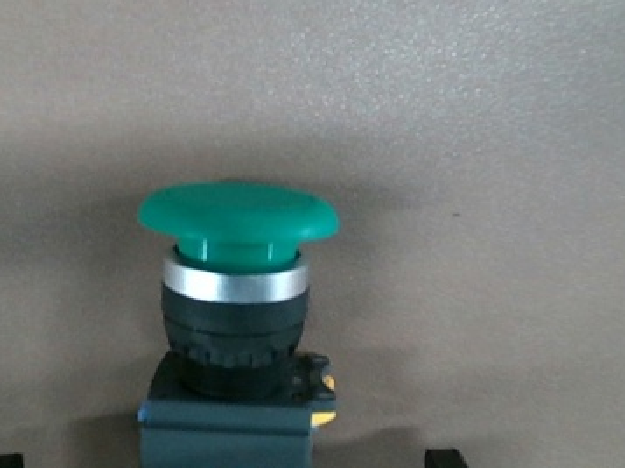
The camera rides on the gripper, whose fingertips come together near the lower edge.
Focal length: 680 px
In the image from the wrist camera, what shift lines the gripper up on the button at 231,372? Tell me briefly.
Translate 3 mm to the right and 32 mm up.
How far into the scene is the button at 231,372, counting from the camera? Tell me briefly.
Roughly 134 mm from the viewpoint.
